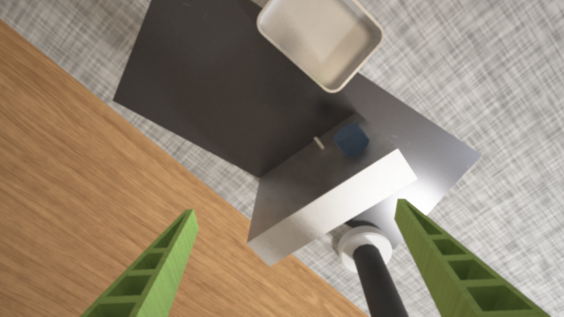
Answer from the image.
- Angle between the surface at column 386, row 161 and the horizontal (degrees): 1 degree
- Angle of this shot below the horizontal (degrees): 66 degrees
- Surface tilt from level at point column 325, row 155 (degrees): 90 degrees
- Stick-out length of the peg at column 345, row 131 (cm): 2.2 centimetres
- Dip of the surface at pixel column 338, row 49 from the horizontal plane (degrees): 0 degrees
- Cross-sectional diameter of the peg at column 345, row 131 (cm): 3.3 centimetres
